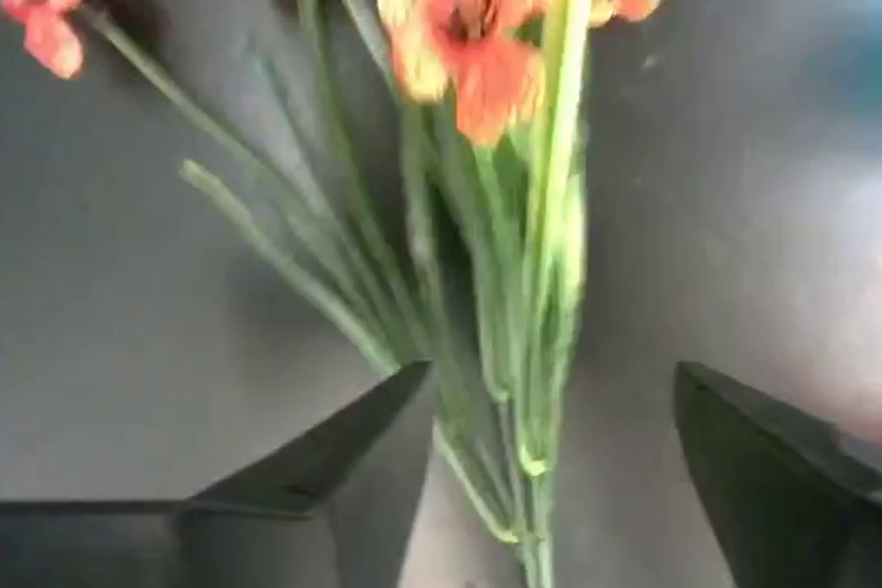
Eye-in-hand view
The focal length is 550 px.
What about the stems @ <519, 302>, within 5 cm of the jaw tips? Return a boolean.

true

